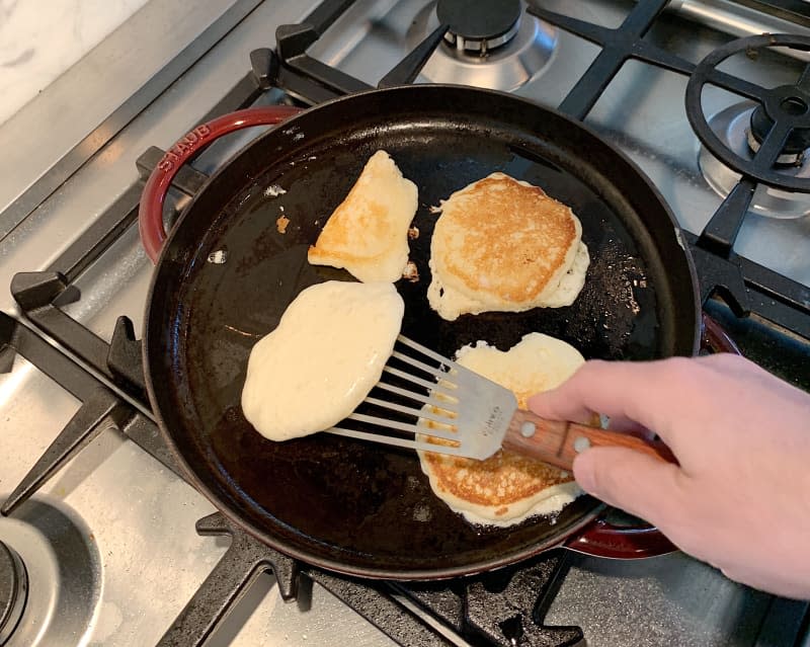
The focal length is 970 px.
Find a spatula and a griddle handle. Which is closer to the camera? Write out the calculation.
Spatula: pixel (468, 414), depth: about 49.0 cm
Griddle handle: pixel (182, 156), depth: about 60.1 cm
Compare the depths: 49.0 < 60.1
Closer: spatula
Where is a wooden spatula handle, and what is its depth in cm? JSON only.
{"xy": [571, 439], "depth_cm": 44.2}
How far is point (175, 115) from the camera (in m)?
0.688
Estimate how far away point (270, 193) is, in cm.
62.8
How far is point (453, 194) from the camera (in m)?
0.608
